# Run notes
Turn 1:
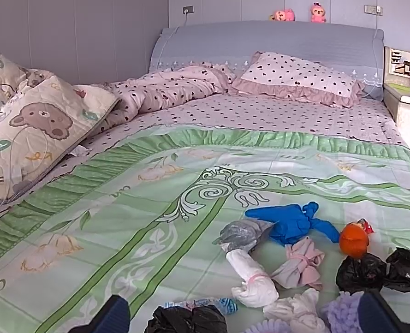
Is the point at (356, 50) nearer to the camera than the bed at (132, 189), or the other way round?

The bed at (132, 189) sits closer.

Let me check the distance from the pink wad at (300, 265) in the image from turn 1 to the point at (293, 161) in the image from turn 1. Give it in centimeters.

roughly 42.6 centimeters

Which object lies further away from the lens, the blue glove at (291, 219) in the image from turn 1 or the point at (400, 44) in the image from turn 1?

The point at (400, 44) in the image from turn 1 is deeper.

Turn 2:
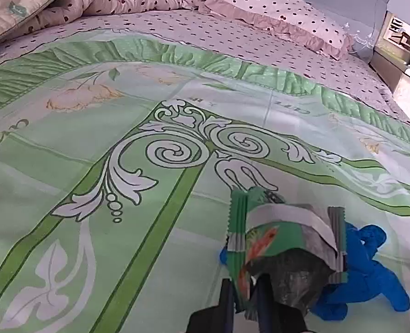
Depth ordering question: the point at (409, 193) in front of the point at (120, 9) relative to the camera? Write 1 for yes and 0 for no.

1

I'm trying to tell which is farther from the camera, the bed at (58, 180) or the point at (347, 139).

The point at (347, 139).

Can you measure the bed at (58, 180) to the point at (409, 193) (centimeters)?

About 44.2 centimeters apart.

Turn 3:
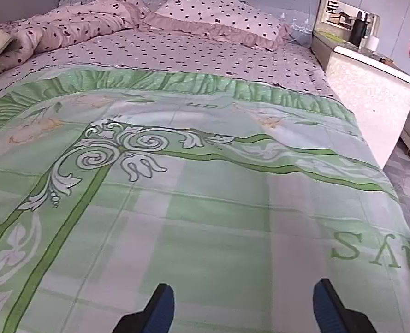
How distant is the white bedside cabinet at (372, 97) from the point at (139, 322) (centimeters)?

I get 134.7 centimeters.

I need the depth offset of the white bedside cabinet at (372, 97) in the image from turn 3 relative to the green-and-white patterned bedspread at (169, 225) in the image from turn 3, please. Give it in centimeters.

The white bedside cabinet at (372, 97) in the image from turn 3 is 80.1 centimeters farther back.

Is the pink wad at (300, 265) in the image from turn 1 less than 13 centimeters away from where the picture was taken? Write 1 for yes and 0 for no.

0

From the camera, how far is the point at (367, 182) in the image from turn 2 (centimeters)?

Somewhere near 33.2 centimeters.

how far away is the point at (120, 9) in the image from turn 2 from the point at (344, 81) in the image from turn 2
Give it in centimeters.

That's roughly 92.6 centimeters.

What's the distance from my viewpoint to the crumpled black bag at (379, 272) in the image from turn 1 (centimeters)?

That's 28.7 centimeters.

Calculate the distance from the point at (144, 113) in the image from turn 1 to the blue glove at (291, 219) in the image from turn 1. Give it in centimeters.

My estimate is 118.2 centimeters.

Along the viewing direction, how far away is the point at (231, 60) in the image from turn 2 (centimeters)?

It's 67.8 centimeters away.

